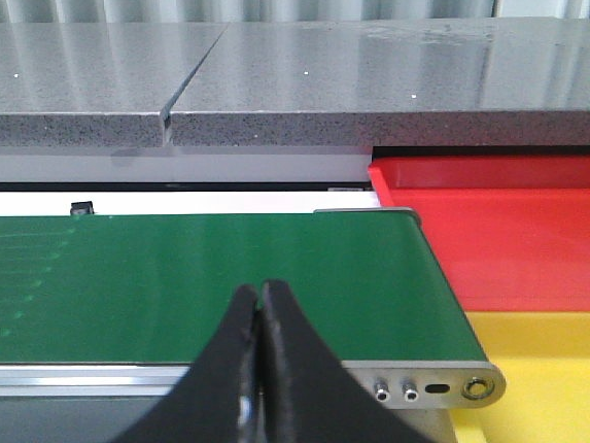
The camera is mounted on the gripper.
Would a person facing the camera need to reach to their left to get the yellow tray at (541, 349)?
yes
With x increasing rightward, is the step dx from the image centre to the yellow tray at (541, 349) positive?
yes
